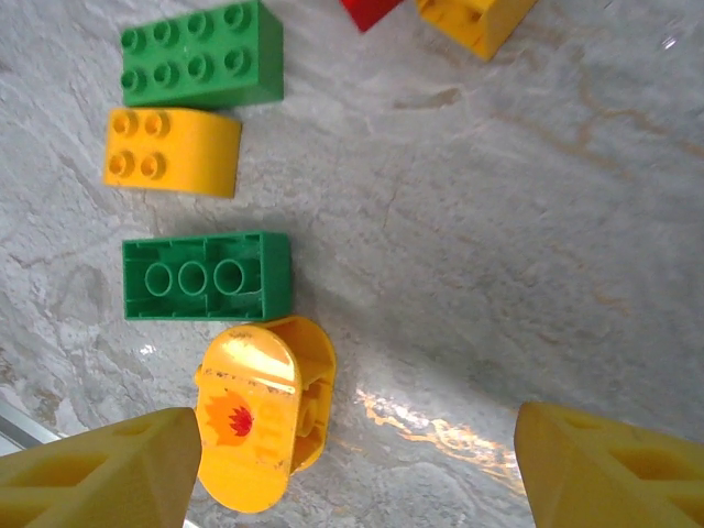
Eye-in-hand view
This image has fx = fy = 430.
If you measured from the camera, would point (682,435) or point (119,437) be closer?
point (119,437)
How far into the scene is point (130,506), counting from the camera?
7 cm
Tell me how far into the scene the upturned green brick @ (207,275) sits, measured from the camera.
16 cm
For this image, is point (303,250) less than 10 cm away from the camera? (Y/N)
N
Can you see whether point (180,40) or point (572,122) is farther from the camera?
point (180,40)
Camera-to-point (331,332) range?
17 cm
